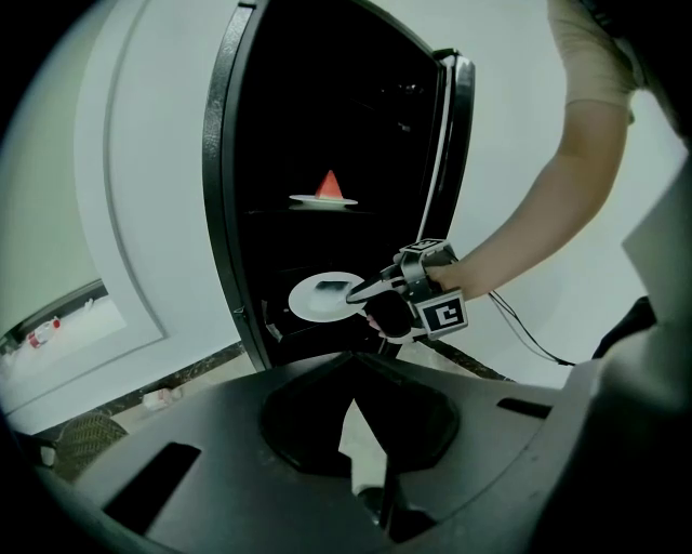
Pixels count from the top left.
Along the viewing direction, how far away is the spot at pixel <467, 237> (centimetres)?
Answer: 53.6 cm
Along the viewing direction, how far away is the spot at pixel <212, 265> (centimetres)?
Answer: 42.4 cm
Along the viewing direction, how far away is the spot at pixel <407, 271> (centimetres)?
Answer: 21.4 cm
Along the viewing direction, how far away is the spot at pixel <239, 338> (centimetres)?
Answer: 61.6 cm
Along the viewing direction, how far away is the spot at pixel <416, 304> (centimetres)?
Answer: 17.9 cm
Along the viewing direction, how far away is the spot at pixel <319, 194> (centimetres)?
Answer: 30.2 cm
